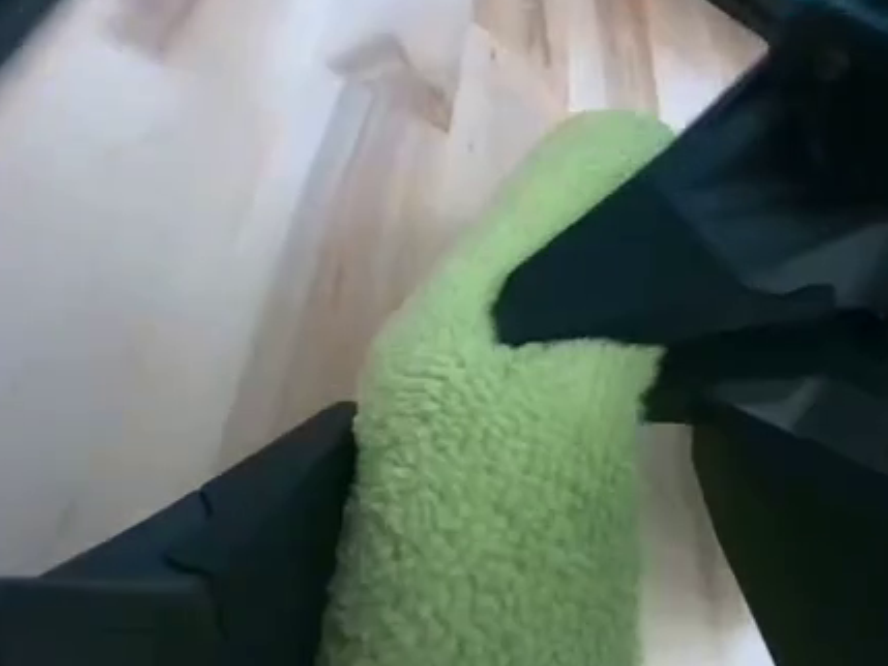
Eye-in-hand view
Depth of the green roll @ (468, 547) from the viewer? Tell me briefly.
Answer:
Maybe 8.5 cm.
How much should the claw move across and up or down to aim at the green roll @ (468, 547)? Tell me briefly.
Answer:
It needs 1.2 cm to the left and 0.1 cm down.
